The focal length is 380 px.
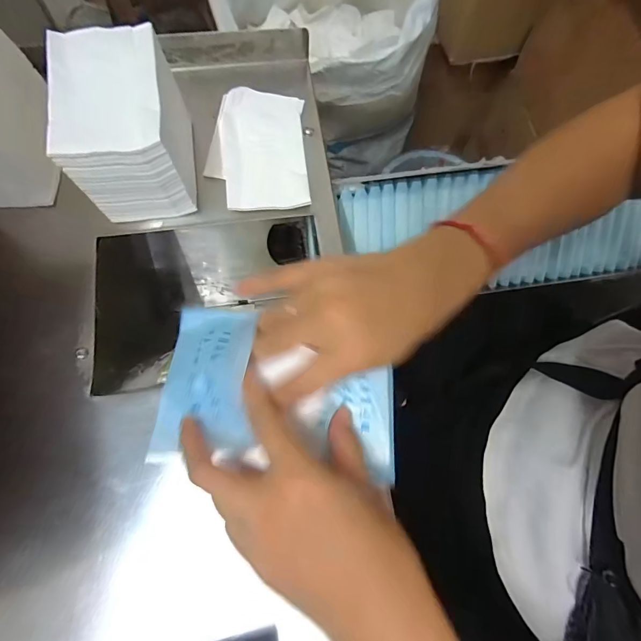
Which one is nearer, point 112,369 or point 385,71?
point 112,369

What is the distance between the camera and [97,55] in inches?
9.84

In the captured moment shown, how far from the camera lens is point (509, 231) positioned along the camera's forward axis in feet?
0.777

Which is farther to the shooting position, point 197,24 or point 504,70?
point 197,24

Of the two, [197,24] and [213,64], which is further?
[197,24]

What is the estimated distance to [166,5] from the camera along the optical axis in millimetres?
1241

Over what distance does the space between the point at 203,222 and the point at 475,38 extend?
2.807ft

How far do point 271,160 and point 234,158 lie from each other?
31mm

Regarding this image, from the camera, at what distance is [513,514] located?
1.046 ft

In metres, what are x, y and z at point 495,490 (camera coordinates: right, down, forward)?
(0.150, 0.146, 0.324)

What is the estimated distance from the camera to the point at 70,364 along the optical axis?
27.0 centimetres

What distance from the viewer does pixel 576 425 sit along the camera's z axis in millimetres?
307

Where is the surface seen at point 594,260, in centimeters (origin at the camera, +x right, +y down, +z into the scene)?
(30.1, -6.7, 41.6)

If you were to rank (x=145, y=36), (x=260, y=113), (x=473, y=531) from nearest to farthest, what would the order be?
(x=145, y=36) → (x=260, y=113) → (x=473, y=531)

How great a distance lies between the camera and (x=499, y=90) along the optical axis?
2.909ft

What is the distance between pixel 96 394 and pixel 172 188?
0.508 ft

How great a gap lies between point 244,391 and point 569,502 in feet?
0.903

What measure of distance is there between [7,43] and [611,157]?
0.434 meters

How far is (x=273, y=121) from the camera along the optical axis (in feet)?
1.093

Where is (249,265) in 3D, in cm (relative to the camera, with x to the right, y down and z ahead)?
(-8.3, -6.5, 44.4)

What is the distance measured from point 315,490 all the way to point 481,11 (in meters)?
0.989

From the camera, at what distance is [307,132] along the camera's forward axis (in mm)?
338

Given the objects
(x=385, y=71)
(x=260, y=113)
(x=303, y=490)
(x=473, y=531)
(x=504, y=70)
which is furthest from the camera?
(x=504, y=70)
